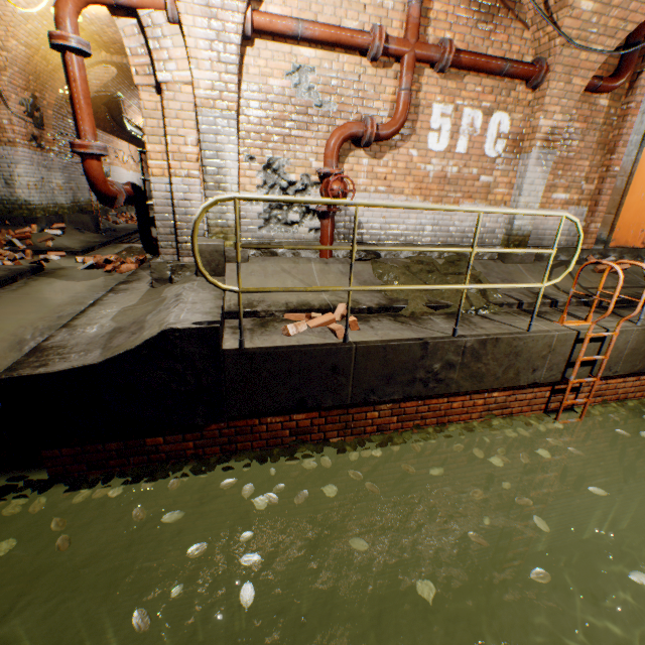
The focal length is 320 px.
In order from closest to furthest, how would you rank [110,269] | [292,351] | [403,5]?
[292,351], [403,5], [110,269]

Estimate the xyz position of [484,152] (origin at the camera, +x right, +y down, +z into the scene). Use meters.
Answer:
(2.59, -2.72, 5.17)

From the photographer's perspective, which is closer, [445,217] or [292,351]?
[292,351]

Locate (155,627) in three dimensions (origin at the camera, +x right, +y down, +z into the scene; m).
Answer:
(-2.07, 3.79, 4.01)

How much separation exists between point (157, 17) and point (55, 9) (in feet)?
3.18

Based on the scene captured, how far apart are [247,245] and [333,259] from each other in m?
2.47

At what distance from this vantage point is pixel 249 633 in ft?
14.4

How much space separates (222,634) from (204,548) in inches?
125

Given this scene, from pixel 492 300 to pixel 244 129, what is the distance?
4.09 metres

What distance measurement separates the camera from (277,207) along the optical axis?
4.71 meters

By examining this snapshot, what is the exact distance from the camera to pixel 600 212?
594cm

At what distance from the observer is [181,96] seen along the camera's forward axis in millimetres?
3896

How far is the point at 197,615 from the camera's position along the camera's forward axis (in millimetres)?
4113

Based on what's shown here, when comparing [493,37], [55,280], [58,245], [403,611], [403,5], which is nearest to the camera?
[403,5]

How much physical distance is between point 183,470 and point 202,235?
2.99 meters

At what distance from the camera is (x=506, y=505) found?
4.93 m

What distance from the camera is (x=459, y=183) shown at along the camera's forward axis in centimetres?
525

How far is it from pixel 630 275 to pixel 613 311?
2.28 metres

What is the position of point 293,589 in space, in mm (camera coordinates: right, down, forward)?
(-392, 3639, 4402)

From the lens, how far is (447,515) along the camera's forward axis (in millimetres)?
4656

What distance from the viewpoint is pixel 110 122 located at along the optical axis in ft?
40.9

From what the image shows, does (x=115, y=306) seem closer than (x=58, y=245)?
Yes

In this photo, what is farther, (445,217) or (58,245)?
(58,245)
